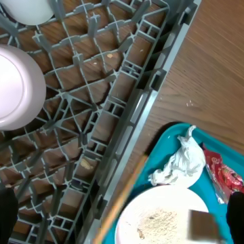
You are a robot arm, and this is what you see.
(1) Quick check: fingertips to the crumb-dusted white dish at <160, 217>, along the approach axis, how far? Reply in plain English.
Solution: To be level with the crumb-dusted white dish at <160, 217>, the gripper must still advance 8.8in.
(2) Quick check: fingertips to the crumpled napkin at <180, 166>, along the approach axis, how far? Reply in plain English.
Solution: To be level with the crumpled napkin at <180, 166>, the gripper must still advance 9.9in.
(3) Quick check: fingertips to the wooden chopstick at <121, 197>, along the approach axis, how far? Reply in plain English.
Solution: To be level with the wooden chopstick at <121, 197>, the gripper must still advance 9.1in.
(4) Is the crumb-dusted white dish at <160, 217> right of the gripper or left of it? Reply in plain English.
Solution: The lateral correction needed for the crumb-dusted white dish at <160, 217> is to the right.
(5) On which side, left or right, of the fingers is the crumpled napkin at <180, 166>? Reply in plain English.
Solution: The crumpled napkin at <180, 166> is positioned to the gripper's right.
